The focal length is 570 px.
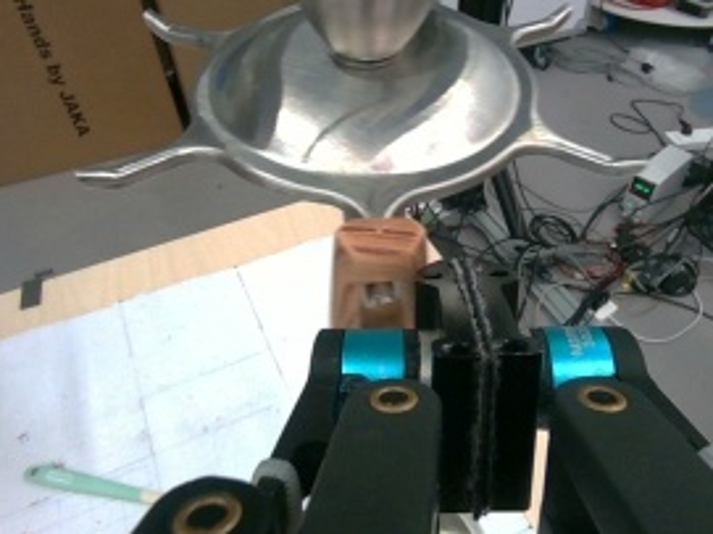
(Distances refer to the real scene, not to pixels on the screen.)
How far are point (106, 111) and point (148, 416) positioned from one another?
1.592m

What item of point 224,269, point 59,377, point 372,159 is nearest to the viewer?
point 372,159

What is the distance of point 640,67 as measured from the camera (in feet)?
7.375

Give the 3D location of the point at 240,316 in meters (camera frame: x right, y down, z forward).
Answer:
(-0.119, 0.053, 0.609)

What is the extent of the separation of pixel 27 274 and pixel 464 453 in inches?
69.24

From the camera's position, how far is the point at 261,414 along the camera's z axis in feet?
1.717

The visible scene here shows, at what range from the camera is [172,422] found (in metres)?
0.525

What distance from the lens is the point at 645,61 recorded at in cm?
227.7

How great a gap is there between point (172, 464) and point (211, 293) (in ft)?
0.651

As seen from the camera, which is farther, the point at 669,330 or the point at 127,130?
the point at 127,130

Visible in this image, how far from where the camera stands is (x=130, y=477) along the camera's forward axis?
0.490 metres

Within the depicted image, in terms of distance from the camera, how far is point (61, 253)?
5.427 ft

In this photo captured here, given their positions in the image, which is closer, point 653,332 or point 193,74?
point 653,332

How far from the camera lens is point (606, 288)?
141.2 cm

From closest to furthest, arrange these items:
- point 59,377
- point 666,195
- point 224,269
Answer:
1. point 59,377
2. point 224,269
3. point 666,195

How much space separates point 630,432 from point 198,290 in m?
0.613

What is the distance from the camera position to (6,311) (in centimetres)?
66.2

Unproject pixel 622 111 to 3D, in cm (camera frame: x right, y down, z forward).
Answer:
(97.6, -57.0, 203.7)

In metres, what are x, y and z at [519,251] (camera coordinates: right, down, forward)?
(0.430, -0.041, 1.476)

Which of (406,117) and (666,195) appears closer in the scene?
(406,117)

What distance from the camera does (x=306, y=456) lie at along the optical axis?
7.8cm

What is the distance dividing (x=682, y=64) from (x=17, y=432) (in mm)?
2567

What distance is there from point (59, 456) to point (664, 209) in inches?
62.59
